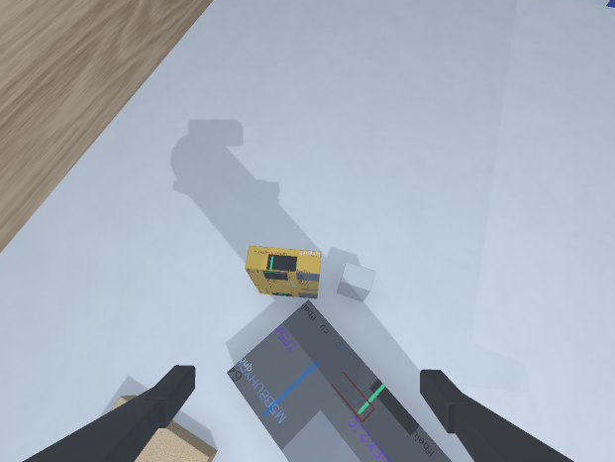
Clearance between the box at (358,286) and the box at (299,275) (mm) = 28
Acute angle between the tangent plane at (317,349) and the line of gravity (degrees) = 90
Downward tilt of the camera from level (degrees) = 65
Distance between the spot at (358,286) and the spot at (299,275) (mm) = 91
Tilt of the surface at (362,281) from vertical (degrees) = 89
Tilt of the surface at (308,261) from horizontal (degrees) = 0
